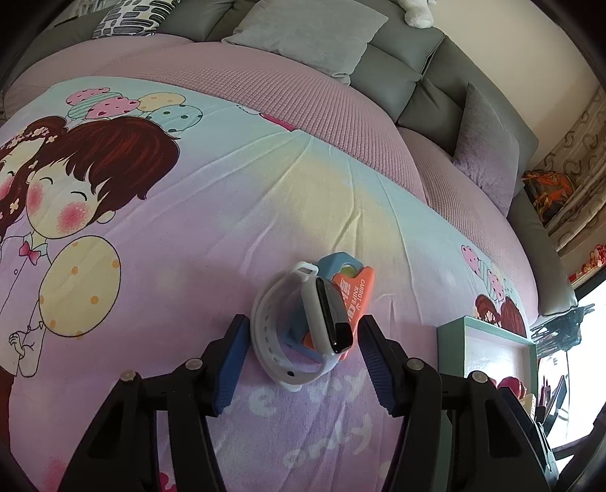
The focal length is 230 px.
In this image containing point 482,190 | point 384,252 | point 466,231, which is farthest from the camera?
point 482,190

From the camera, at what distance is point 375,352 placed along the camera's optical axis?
0.090 m

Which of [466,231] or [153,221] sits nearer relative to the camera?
[153,221]

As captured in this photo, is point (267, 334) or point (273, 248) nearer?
point (267, 334)

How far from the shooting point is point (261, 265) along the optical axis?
0.142 meters

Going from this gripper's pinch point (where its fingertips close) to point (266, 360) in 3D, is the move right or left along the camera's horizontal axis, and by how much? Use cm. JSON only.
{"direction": "left", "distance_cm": 1.8}

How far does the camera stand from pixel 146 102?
169mm

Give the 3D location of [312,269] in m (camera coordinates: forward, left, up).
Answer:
(0.128, -0.006, -0.005)

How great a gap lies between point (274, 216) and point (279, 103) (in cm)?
24.5

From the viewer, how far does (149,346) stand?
94 mm

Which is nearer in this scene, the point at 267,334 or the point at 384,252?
the point at 267,334

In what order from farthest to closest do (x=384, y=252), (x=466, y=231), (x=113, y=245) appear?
(x=466, y=231) > (x=384, y=252) > (x=113, y=245)

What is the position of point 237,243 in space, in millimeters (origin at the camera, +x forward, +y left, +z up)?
(141, 40, 11)

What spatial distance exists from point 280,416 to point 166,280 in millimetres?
96

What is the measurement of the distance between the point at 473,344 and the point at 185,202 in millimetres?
297

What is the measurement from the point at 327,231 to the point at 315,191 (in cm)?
4.2

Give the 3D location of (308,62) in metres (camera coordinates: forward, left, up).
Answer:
(0.478, -0.018, 0.560)

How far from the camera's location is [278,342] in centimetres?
11.7

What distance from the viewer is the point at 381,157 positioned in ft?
1.128

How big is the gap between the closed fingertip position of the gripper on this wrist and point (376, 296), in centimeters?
7.1

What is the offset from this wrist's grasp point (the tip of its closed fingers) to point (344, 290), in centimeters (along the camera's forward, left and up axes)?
(0.6, -2.6, 1.7)

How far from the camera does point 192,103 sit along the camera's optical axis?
0.197 metres

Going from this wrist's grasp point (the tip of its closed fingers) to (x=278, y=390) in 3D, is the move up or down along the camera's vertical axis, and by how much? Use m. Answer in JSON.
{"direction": "down", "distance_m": 0.035}

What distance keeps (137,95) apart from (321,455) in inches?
14.93

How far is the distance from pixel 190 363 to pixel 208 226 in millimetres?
89

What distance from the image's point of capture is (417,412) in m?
0.052

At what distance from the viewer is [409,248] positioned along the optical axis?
0.219m
